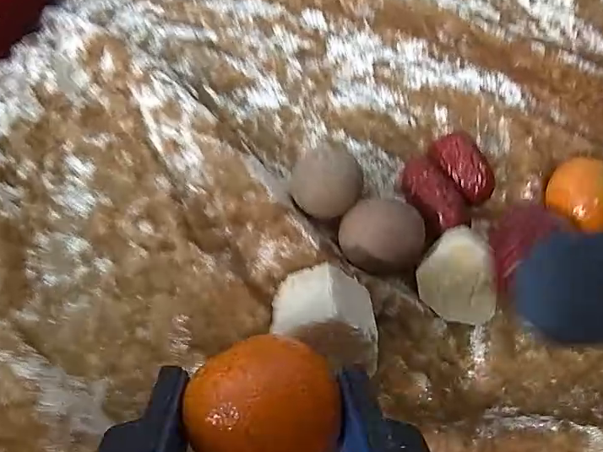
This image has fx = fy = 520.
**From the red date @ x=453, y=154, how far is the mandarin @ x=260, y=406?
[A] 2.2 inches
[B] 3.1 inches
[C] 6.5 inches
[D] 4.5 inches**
D

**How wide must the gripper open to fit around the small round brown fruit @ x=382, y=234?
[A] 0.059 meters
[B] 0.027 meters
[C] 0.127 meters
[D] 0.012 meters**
B

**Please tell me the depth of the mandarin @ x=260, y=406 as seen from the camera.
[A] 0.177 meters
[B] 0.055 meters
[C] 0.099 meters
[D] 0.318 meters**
C

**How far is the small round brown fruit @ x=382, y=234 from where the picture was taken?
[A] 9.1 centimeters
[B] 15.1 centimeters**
B

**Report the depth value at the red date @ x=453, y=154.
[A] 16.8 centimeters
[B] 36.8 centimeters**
A

